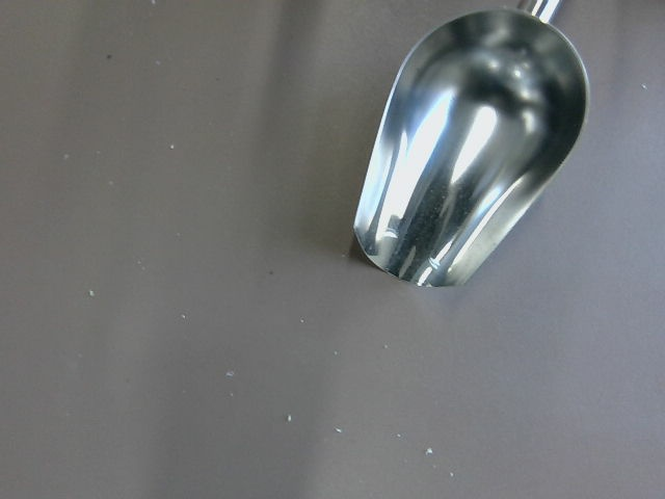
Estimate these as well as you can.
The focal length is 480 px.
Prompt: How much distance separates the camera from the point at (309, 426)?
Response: ~0.280 meters

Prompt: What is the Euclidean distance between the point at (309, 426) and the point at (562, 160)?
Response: ~0.202 meters

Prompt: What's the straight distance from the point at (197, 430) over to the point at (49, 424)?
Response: ~0.090 meters

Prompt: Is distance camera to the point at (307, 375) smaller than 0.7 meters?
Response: yep

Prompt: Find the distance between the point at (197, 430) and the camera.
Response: ~0.282 meters

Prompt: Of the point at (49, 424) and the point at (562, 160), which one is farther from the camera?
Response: the point at (49, 424)

